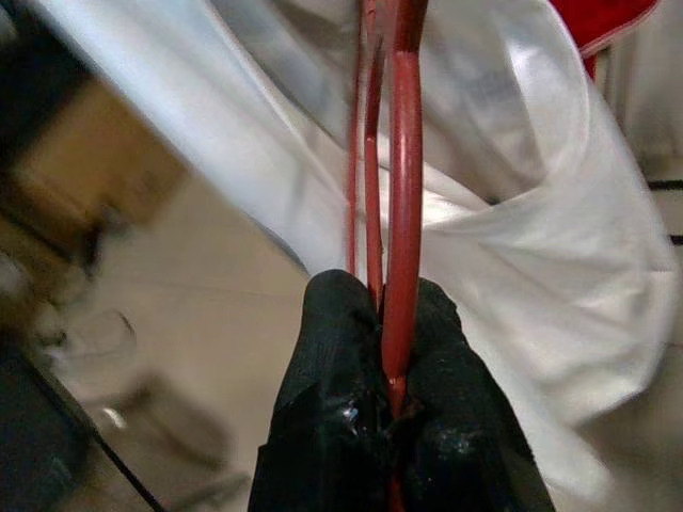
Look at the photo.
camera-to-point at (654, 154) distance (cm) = 88.3
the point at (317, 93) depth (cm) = 15.9
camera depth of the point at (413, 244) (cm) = 6.2
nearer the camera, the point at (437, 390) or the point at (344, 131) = point at (437, 390)
